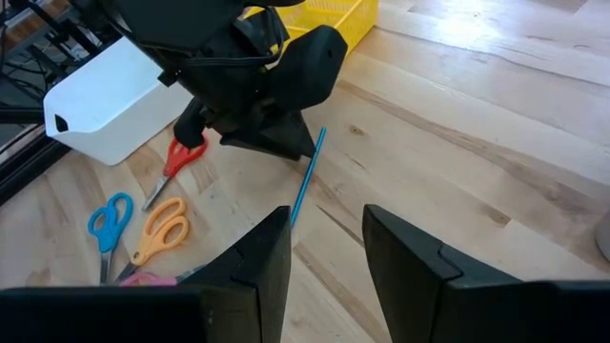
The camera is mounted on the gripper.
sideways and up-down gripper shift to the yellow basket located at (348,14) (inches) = right by 1.5 and up by 3.7
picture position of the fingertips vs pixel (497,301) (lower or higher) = higher
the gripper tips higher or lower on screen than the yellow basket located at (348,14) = lower
